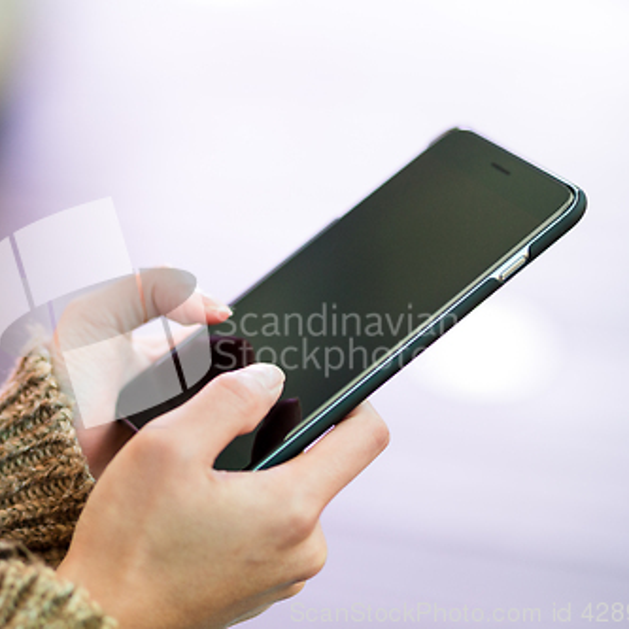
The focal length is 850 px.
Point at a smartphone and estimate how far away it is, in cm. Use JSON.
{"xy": [378, 288], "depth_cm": 24.5}
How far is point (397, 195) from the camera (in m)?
0.261
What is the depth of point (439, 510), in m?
0.271
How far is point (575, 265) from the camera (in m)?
0.307
